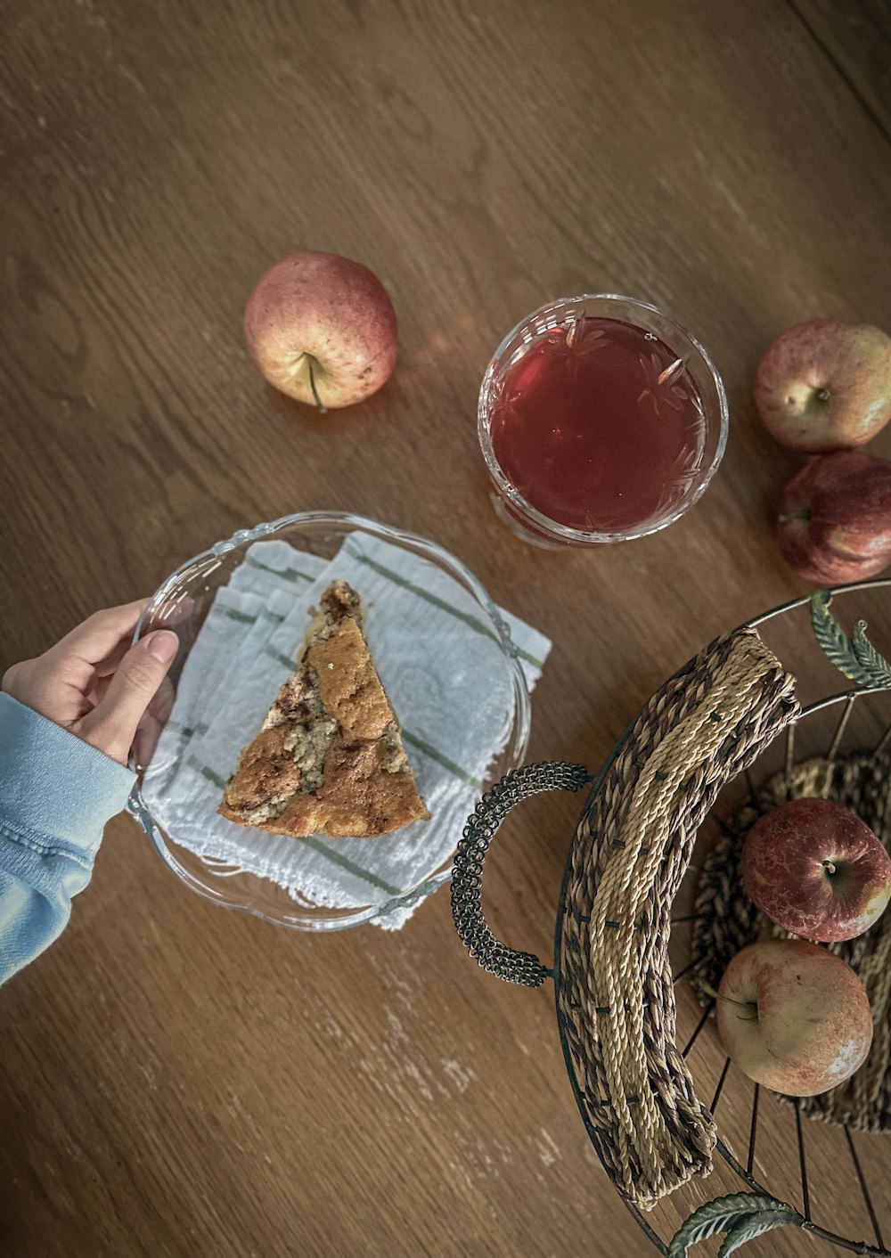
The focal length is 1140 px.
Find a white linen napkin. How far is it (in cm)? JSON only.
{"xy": [418, 687], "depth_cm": 52.0}
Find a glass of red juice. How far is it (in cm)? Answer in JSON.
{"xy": [600, 421], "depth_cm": 48.4}
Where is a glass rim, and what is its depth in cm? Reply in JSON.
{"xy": [537, 515], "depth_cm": 47.6}
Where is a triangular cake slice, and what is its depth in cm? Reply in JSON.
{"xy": [329, 742], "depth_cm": 50.8}
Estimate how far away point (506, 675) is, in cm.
51.6
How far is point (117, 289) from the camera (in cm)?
53.8
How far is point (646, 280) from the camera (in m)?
0.541
